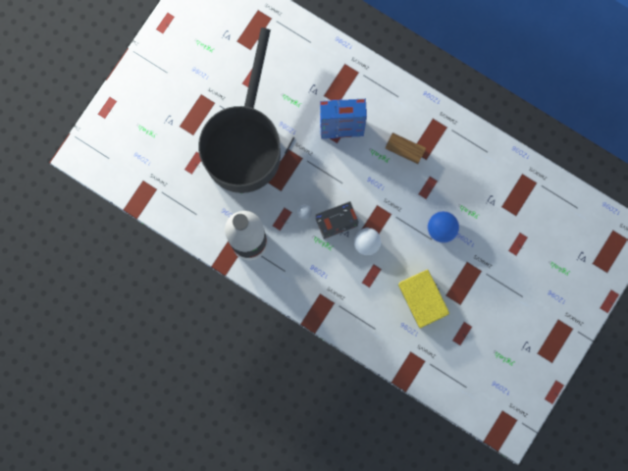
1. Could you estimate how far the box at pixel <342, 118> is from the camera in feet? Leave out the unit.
7.5
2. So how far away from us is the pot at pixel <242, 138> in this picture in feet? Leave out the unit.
8.0
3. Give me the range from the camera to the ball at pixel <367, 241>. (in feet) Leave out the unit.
7.7
